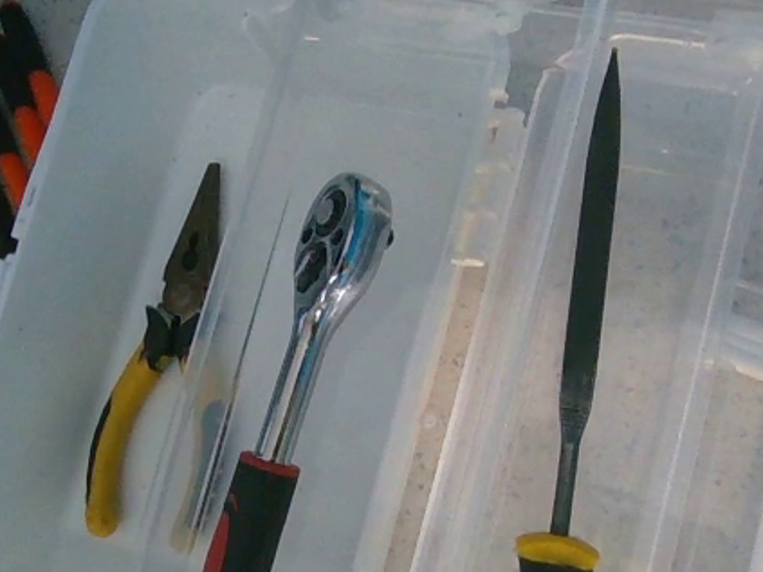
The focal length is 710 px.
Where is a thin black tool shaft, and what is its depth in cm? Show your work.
Position in the image: (601, 170)
Opposite edges: (560, 535), (615, 53)
Span in the image = √((615 − 560)² + (535 − 53)²) = 485 px
Real span ≈ 11.4 cm
Depth = focal length × real span / span in the image = 710 × 11.4 / 485 = 16.7 cm
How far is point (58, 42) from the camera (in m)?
0.346
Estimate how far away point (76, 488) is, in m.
0.301
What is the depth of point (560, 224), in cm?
16.5
